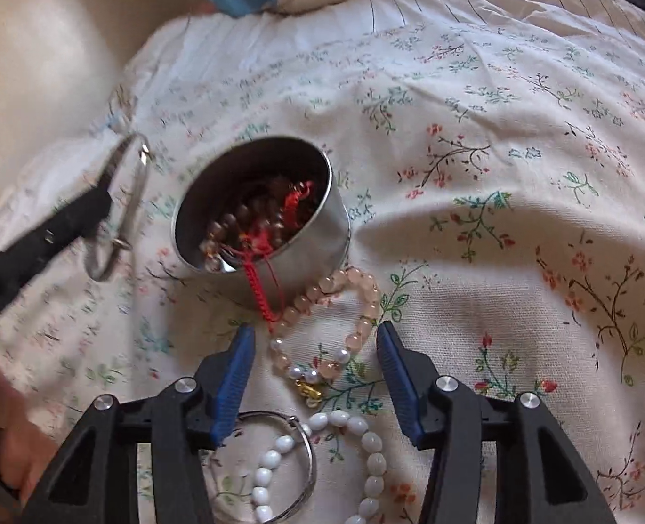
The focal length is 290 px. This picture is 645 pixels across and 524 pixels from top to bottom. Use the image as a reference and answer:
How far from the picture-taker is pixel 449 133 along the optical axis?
146mm

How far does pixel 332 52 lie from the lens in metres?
0.328

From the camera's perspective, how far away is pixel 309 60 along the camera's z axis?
0.327 meters

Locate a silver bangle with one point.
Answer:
(301, 471)

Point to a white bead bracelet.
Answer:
(362,461)

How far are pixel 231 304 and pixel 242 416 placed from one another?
0.228ft

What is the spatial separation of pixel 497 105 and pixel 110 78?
3.238 ft

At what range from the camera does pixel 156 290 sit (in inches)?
6.95

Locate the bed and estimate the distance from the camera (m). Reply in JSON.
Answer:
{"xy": [527, 207], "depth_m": 0.101}

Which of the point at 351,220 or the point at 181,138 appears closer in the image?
the point at 351,220

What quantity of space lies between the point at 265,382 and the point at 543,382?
0.420ft

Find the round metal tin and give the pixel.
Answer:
[263, 216]

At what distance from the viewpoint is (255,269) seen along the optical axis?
12.7 centimetres

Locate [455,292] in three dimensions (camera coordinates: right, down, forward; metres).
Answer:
(0.059, 0.014, 0.118)

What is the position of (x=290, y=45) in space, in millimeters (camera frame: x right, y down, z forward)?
(-59, -412, 438)

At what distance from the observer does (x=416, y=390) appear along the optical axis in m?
0.076

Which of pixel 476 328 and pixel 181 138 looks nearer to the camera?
pixel 476 328

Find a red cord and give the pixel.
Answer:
[255,286]

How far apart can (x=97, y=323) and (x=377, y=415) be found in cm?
24.1

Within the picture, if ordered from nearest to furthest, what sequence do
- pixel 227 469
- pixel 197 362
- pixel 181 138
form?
pixel 227 469 < pixel 197 362 < pixel 181 138

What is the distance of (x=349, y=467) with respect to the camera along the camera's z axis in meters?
0.101

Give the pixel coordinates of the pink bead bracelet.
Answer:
(338, 320)

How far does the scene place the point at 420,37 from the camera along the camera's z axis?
274 mm
